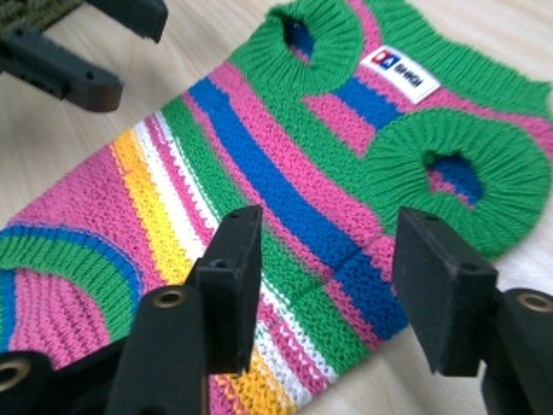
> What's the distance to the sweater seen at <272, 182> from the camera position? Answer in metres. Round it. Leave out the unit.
0.16
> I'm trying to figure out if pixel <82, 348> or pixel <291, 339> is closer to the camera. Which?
pixel <291, 339>
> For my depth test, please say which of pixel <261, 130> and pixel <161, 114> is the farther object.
pixel <161, 114>
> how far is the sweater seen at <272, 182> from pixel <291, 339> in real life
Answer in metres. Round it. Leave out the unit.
0.07
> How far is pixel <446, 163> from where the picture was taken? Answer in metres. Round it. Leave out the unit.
0.15
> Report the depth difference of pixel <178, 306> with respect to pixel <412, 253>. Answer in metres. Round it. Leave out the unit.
-0.02
